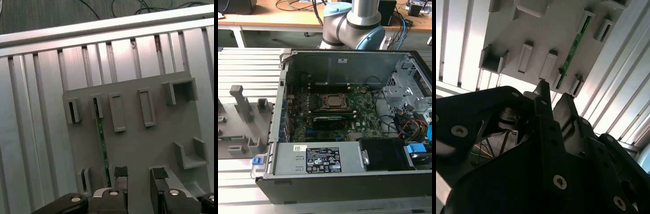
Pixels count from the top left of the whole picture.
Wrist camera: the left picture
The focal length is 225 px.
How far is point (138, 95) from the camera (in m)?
0.35
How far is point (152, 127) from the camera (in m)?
0.35
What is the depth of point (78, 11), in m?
1.21
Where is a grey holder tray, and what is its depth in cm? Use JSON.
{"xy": [163, 142], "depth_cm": 35.5}
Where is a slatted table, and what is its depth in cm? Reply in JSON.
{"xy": [13, 139], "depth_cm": 35.3}
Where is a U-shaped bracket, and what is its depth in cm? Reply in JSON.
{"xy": [189, 151], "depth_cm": 35.5}
